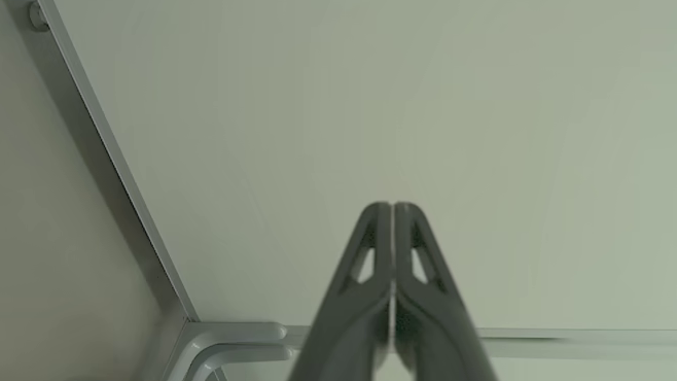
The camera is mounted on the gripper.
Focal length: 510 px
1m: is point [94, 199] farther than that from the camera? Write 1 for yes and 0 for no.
0
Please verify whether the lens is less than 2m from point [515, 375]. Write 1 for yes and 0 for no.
1
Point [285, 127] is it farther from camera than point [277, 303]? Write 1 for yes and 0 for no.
0
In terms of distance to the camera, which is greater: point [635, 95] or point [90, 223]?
point [90, 223]
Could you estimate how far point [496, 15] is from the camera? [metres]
0.525m
